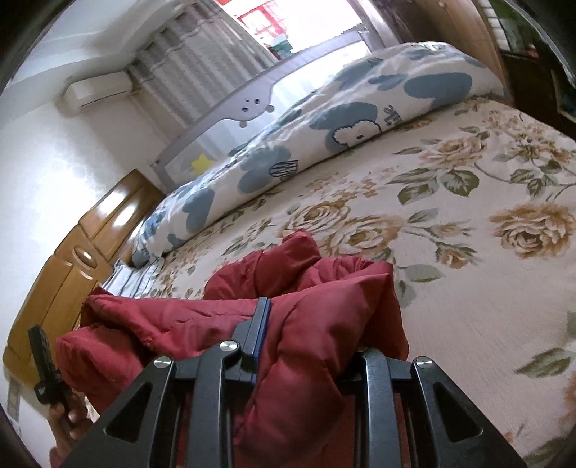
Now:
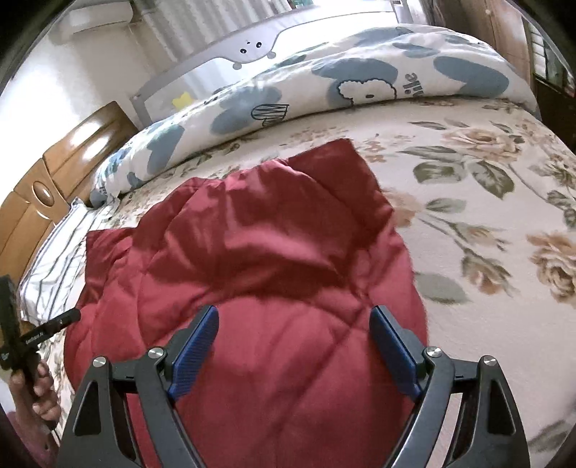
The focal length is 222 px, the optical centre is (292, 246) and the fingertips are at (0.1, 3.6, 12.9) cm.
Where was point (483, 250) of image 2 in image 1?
[451, 240]
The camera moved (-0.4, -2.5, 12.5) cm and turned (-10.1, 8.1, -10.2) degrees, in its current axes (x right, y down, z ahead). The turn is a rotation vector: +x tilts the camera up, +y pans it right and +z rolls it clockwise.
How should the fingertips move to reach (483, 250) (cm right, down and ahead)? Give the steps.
In image 1: (451, 240)
Lens distortion: too large to triangulate
Depth by eye: about 17.1 cm
Right of the camera: about 20.3 cm
Down from the camera: about 0.4 cm
From the fingertips = (right, down, depth) - fingertips = (20.3, 0.4, 17.1) - (0.1, 3.6, 12.9) = (20.2, -3.2, 4.2) cm
Would closing now pinch that exact spot? no
